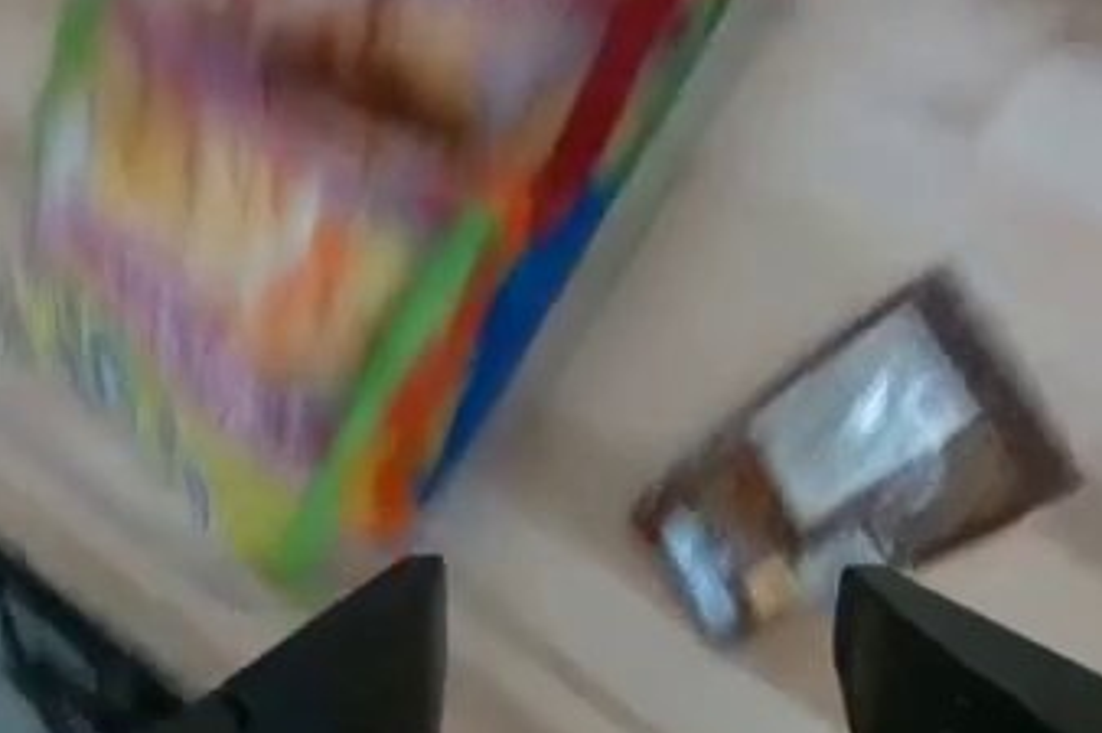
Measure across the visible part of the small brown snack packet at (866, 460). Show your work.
True span ≈ 12.6 cm
Edge pixels: (669, 579), (1013, 373)
Apparent span = sqrt((1013 - 669)^2 + (579 - 373)^2) = 401 px
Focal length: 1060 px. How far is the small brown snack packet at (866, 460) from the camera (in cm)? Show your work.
Depth = focal length * true span / apparent span = 1060 * 12.6 / 401 = 33.3 cm
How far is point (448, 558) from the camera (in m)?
0.382
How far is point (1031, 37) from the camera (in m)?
0.316
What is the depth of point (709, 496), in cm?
34.4
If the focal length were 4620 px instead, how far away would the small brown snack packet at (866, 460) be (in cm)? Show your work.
Depth = focal length * true span / apparent span = 4620 * 12.6 / 401 = 145.2 cm
